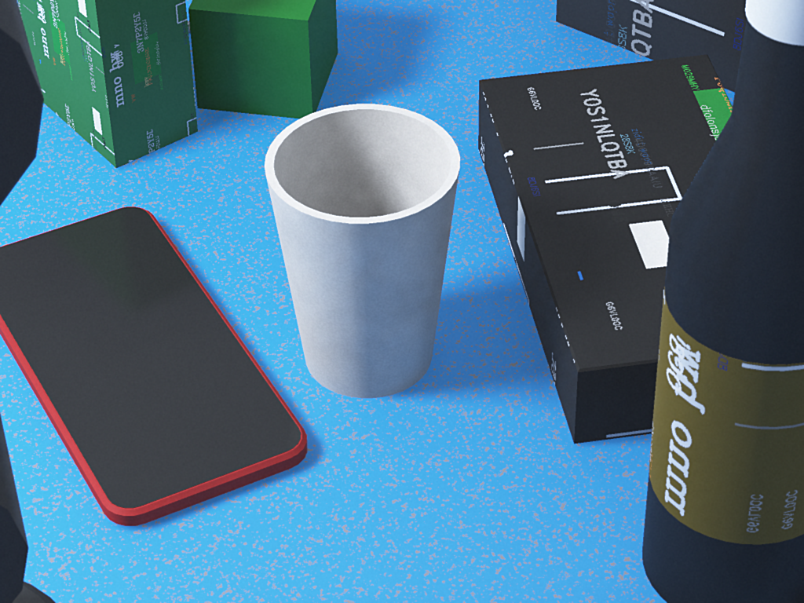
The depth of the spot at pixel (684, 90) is 858 mm.
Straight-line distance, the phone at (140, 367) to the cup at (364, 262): 104 mm.
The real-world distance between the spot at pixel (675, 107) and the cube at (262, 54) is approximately 169 mm.
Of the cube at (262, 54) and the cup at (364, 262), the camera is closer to the cup.
